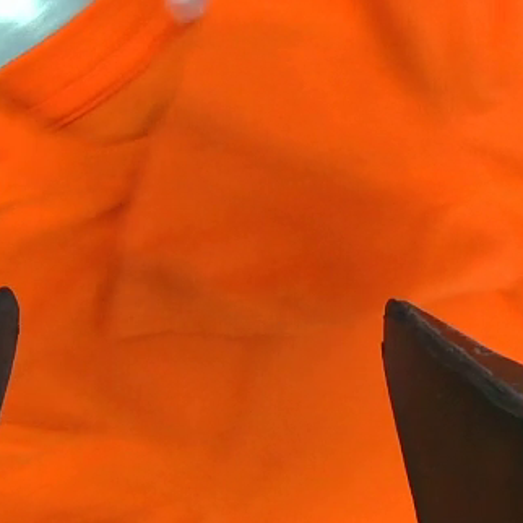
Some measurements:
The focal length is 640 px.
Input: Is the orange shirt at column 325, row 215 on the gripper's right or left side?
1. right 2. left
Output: 1
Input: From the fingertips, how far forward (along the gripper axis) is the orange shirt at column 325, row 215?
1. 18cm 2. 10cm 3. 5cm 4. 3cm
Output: 2
